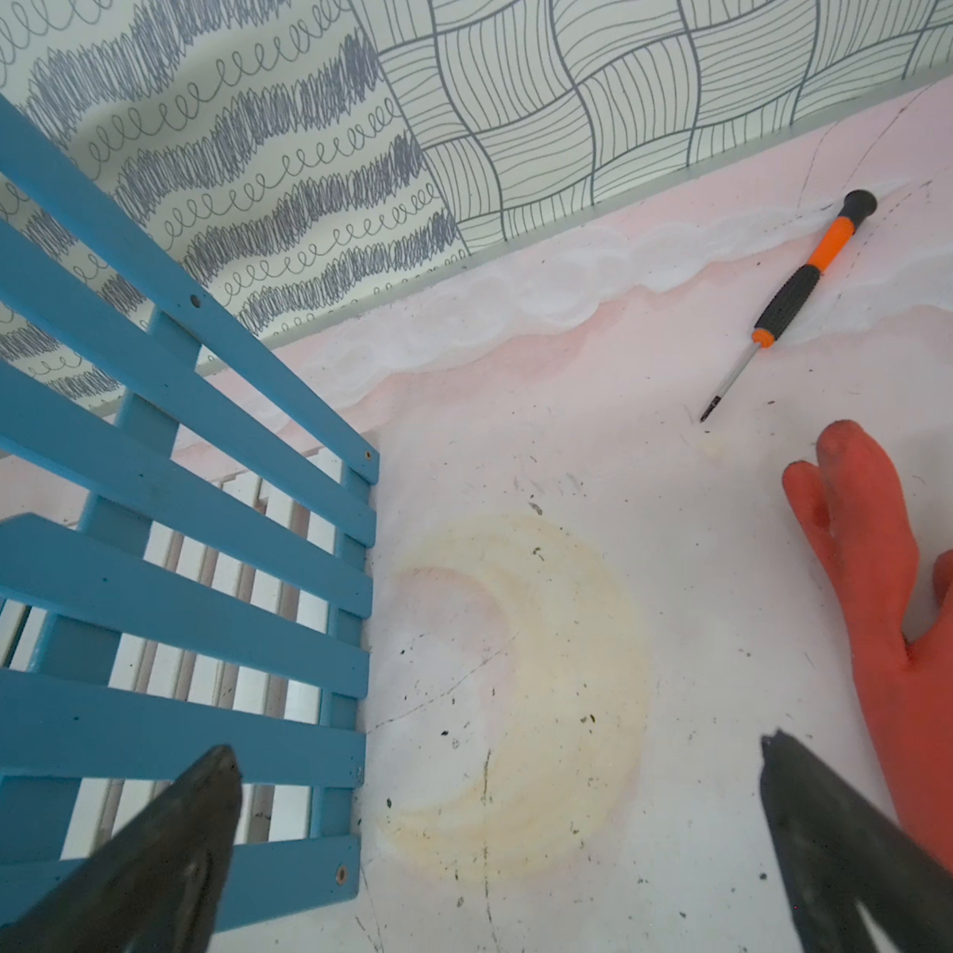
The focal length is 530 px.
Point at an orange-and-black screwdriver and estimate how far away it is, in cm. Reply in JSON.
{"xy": [858, 206], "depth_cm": 27.5}
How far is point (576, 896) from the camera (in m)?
0.198
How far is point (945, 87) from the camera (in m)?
0.306
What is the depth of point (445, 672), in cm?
25.5
